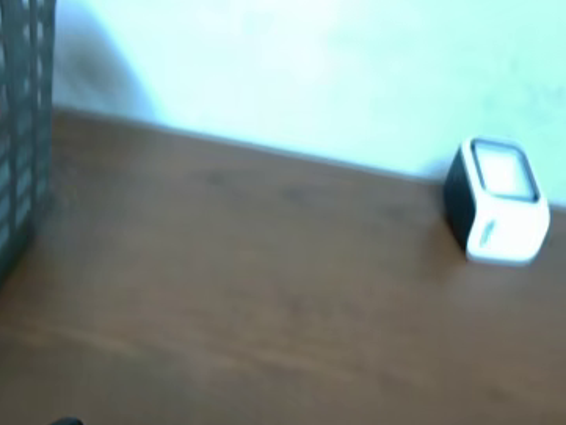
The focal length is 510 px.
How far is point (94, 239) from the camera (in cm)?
42.4
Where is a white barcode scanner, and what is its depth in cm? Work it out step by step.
Location: (493, 196)
Endpoints: (444, 196), (547, 206)
Size in the image = √((547 - 444)² + (206 - 196)²) = 103 px
Actual size ≈ 11.2 cm
Depth = focal length · actual size / size in the image = 510 · 11.2 / 103 = 55.5 cm
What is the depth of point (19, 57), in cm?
29.2
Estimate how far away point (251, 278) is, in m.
0.433
